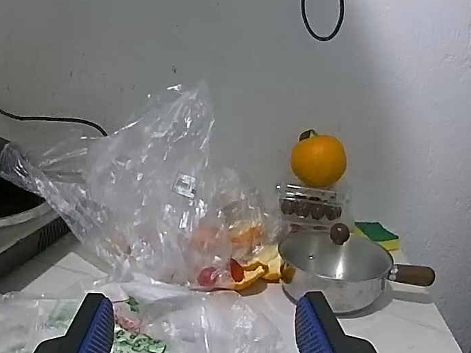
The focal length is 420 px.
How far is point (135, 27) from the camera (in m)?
0.79
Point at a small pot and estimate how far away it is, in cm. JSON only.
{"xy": [340, 266], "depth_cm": 58.8}
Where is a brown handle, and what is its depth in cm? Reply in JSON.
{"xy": [416, 275], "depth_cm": 52.5}
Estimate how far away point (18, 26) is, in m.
0.82
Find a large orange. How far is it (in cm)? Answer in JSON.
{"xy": [318, 158], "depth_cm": 66.8}
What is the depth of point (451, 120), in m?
0.73
